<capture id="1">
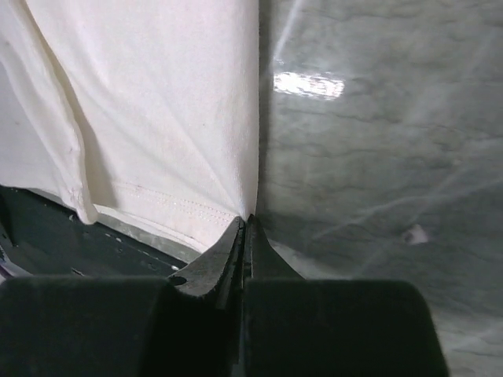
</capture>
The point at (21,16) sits 6.3 inches from the camera.
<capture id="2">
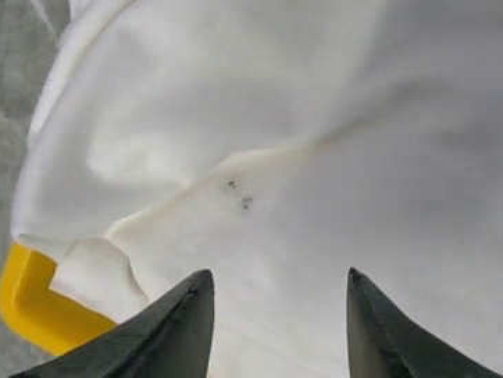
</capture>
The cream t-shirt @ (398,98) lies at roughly 7.0 inches from the camera.
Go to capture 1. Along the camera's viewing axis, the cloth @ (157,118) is 5.9 inches out.
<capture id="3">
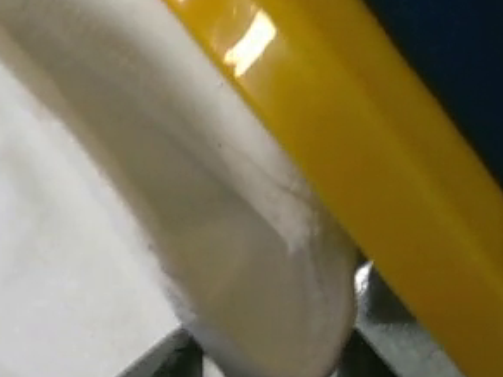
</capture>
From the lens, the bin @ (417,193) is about 2.8 inches away.
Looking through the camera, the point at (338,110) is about 2.8 inches away.
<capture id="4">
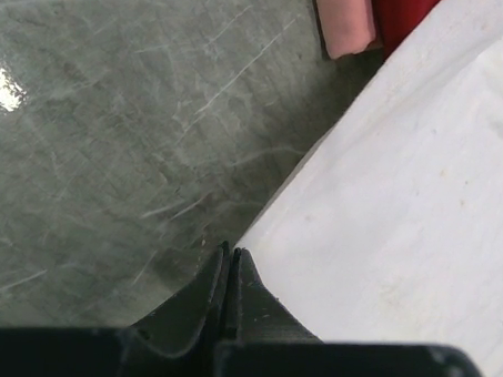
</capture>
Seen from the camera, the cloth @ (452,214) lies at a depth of 15.5 inches.
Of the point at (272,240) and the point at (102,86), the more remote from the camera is the point at (272,240).
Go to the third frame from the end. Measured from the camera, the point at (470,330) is 7.2 inches away.
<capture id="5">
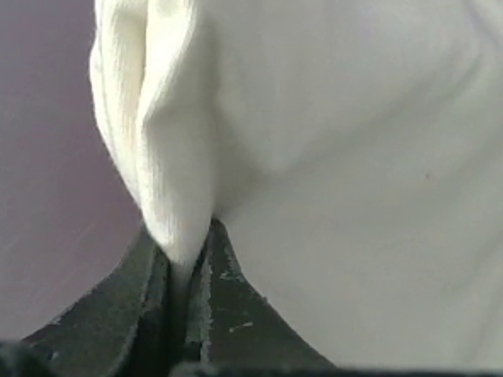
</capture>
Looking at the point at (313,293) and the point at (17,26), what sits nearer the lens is the point at (313,293).
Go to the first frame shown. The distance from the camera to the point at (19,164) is 9.5 inches.
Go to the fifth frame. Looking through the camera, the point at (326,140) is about 5.9 inches away.
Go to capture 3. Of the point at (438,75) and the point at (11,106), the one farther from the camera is the point at (11,106).
